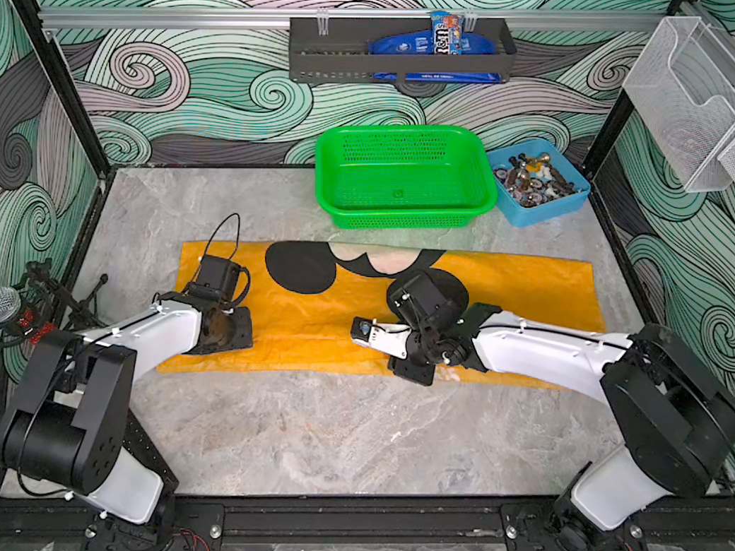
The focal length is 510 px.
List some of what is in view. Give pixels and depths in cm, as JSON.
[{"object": "blue snack packet", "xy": [447, 34], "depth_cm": 91.5}, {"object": "blue bin of small parts", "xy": [536, 181], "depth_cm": 119.9}]
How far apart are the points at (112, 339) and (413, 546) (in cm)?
54.0
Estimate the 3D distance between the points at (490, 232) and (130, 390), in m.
0.840
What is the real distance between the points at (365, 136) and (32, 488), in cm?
90.8
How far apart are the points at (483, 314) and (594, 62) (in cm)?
69.4
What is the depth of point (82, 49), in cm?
104.0
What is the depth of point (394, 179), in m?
1.222
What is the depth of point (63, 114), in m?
1.113
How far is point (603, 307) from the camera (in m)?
0.994
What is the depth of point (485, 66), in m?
0.920
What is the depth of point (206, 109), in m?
1.165
